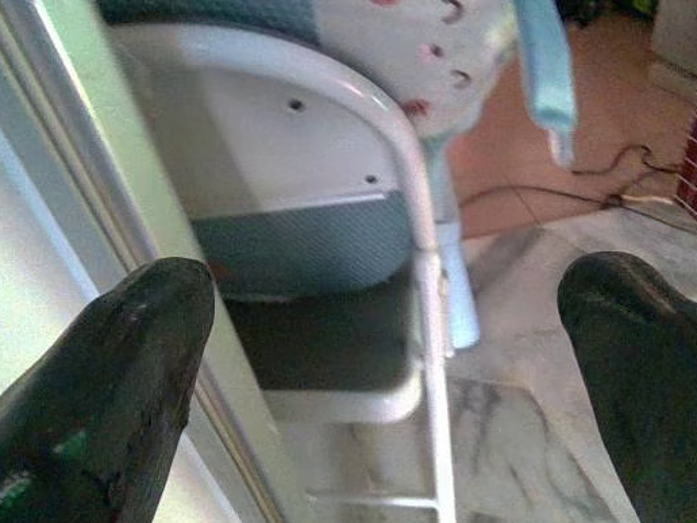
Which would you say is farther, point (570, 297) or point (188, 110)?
point (188, 110)

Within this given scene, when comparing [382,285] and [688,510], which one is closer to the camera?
[688,510]

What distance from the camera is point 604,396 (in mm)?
85

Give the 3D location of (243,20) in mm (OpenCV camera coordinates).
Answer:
(-57, -130, 291)

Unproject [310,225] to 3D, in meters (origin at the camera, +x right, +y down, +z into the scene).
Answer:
(-0.035, -0.032, 0.478)

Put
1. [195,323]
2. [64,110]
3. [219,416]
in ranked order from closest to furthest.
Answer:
[195,323] → [64,110] → [219,416]

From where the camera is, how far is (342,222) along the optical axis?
1.560 feet

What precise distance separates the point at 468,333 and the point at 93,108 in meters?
0.90

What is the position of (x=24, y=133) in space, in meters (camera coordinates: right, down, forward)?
(-0.099, -0.039, 0.164)

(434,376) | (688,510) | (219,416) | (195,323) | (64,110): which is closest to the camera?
(688,510)

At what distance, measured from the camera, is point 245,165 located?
15.12 inches

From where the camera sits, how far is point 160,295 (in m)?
0.08

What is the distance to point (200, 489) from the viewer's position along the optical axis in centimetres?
29.1

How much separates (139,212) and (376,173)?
0.23 m

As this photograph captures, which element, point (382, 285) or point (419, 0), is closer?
point (419, 0)

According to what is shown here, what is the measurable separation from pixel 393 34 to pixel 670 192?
119.3 cm

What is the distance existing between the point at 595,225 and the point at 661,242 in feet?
0.46

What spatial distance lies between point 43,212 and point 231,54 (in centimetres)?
13.9

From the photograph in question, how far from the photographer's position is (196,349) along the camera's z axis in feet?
0.30

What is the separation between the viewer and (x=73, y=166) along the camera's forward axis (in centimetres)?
17.4

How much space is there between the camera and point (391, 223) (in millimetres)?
485

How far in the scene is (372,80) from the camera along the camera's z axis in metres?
0.31

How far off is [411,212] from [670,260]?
0.92m
